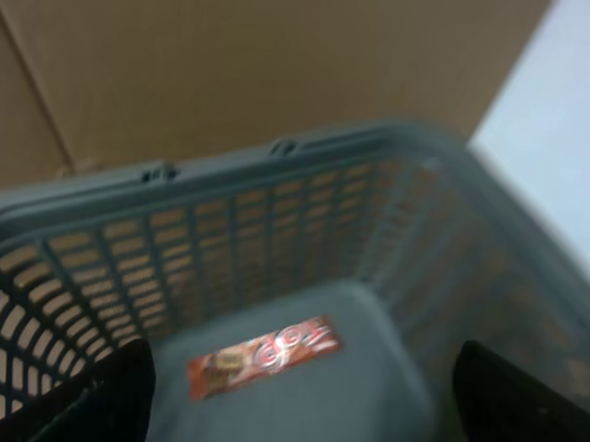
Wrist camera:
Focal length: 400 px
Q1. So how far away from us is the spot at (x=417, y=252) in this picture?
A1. approximately 17.1 in

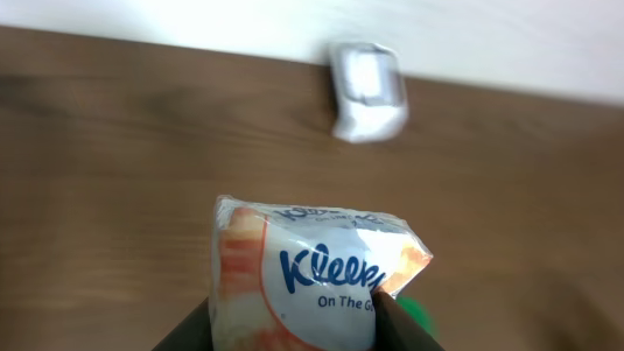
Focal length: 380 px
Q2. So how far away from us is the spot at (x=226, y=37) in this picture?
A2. approximately 20.8 in

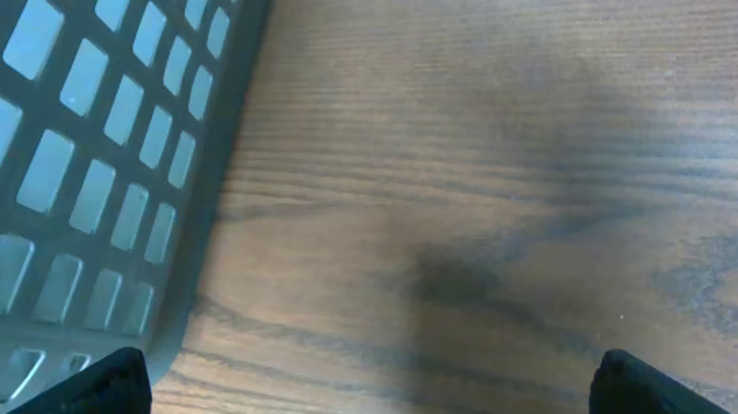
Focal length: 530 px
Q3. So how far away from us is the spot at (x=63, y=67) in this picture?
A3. approximately 6.7 in

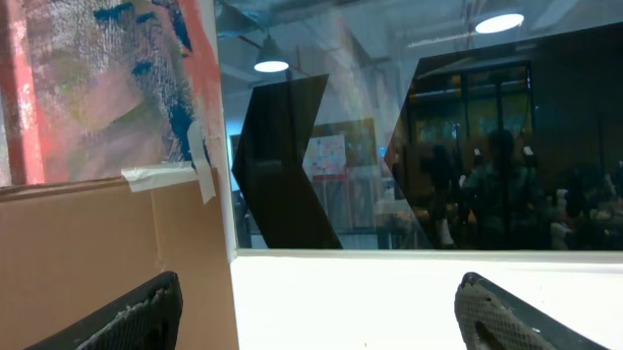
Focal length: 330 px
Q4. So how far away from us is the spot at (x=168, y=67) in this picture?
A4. approximately 28.3 in

